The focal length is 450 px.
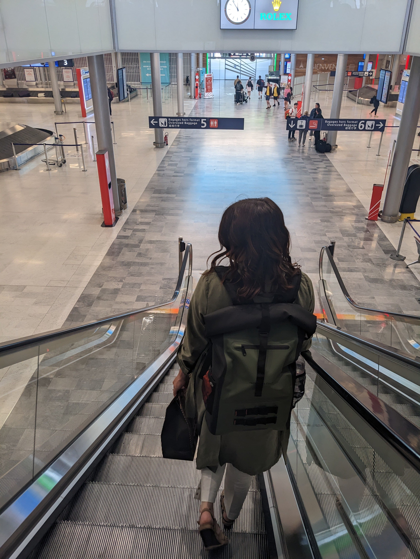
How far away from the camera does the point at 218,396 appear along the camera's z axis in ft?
5.77

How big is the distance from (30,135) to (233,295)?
70.9ft

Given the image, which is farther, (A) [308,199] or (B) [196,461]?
(A) [308,199]

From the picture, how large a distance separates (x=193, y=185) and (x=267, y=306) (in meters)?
13.8

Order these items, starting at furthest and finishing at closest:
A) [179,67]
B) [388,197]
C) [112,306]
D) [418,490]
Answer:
[179,67]
[388,197]
[112,306]
[418,490]

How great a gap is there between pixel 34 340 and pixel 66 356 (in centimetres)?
65

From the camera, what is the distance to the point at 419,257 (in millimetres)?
9234

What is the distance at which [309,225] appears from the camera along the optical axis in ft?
39.3

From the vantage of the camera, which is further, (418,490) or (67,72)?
(67,72)

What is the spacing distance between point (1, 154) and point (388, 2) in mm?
14111

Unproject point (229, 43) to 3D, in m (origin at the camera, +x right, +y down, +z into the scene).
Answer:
(0.45, -5.55, 10.48)

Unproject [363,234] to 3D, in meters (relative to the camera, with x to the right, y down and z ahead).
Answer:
(3.99, -1.18, 11.59)

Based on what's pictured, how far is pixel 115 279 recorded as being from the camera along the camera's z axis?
30.5 ft

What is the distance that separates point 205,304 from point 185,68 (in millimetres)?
39786

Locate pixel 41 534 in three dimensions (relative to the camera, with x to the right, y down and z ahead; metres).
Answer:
(-0.79, 1.20, 2.10)

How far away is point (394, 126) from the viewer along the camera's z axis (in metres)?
20.5

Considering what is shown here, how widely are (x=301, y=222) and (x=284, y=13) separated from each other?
498 cm

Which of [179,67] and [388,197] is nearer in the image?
[388,197]

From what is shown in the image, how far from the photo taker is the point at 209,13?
10195 mm

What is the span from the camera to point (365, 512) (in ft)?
5.38

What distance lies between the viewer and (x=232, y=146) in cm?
2027

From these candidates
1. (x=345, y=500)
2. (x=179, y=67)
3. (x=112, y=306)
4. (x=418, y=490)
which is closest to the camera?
(x=418, y=490)

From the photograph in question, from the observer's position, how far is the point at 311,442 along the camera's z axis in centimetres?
246
